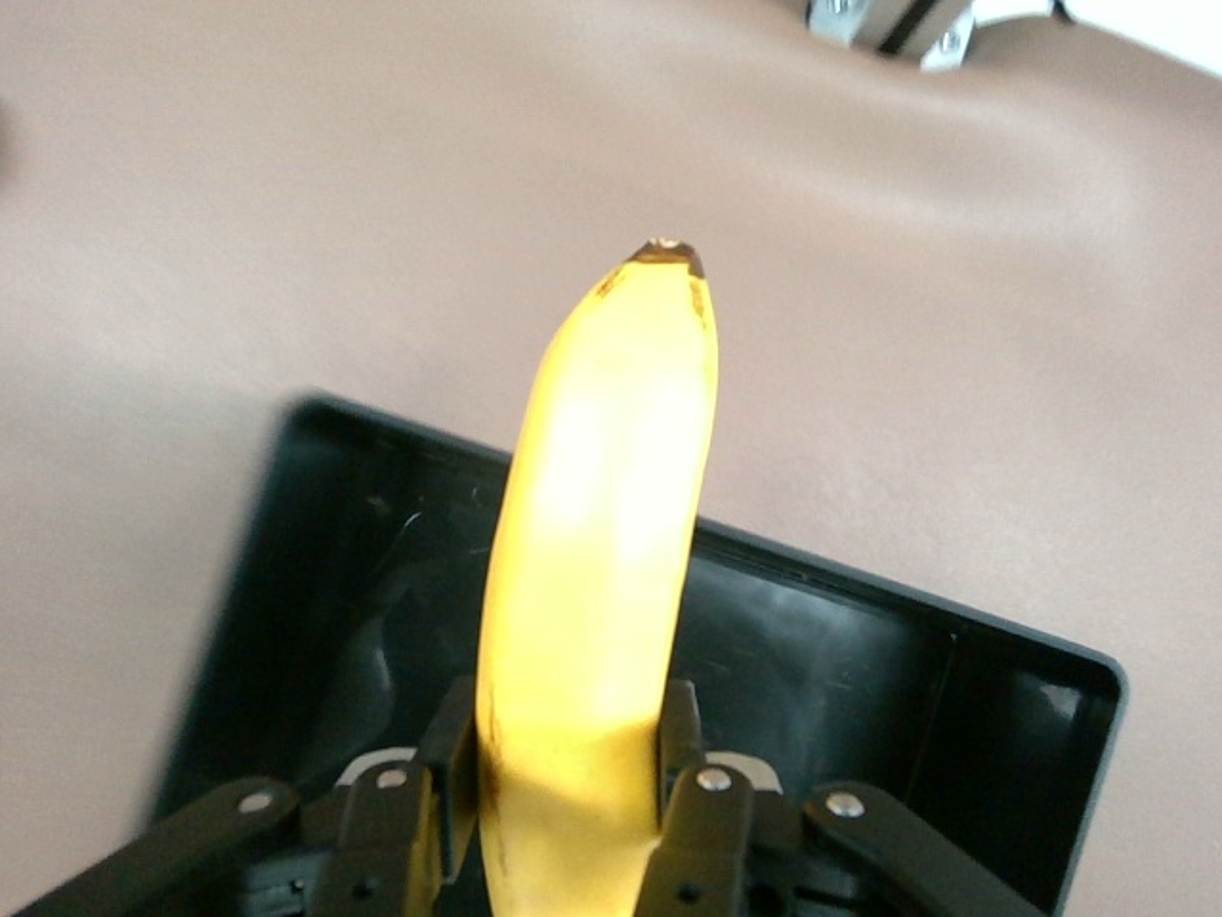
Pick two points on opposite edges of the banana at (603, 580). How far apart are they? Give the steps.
Physical size ≈ 3.3 cm
Edge pixels: (492, 566), (679, 591)
Size in the image = √((679 - 492)² + (591 - 566)²) = 189 px
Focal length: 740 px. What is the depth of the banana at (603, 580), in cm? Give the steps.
Distance = focal length × physical size / size in the image = 740 × 3.3 / 189 = 12.9 cm
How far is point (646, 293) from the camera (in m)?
0.125
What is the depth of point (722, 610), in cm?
35.5
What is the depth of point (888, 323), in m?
0.367
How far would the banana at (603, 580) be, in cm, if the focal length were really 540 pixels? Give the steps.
Distance = focal length × physical size / size in the image = 540 × 3.3 / 189 = 9.4 cm
